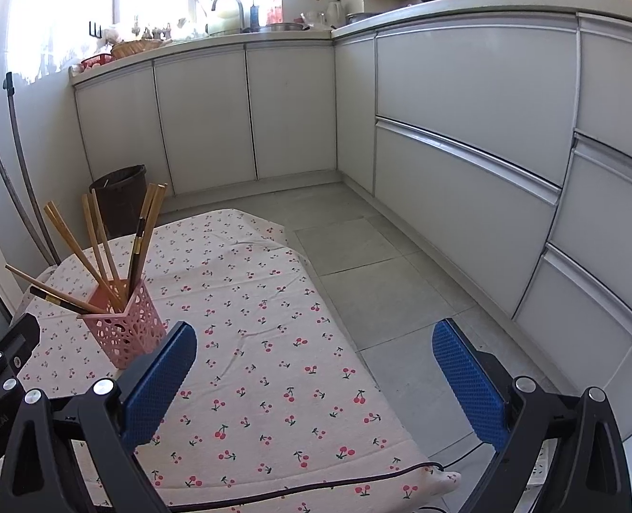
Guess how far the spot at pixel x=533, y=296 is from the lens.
The camera is 0.489 m from the spot at pixel x=533, y=296.

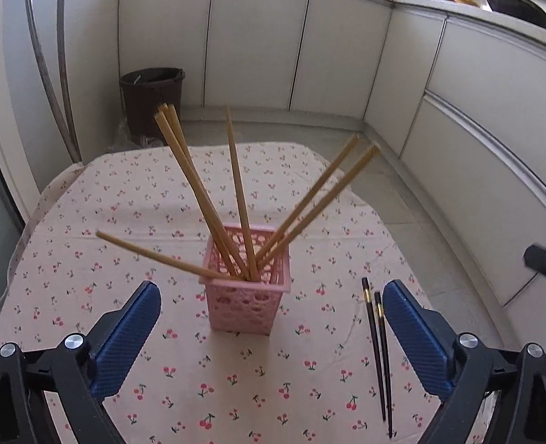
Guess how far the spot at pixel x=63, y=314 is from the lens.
The camera is 0.251 m from the spot at pixel x=63, y=314.

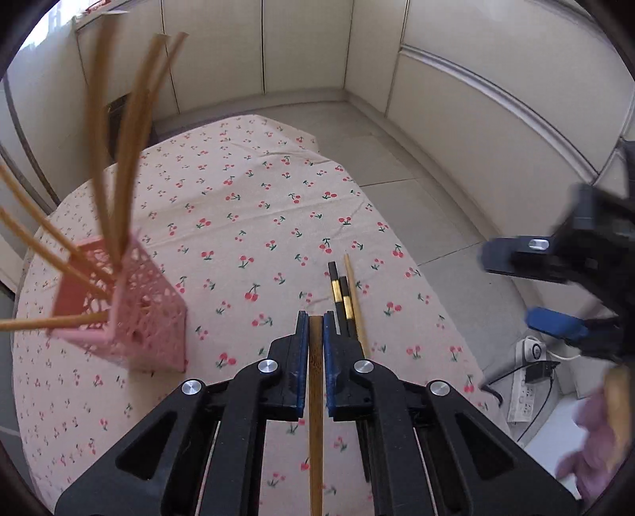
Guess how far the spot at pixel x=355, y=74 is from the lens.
The camera is 0.878 m from the spot at pixel x=355, y=74.

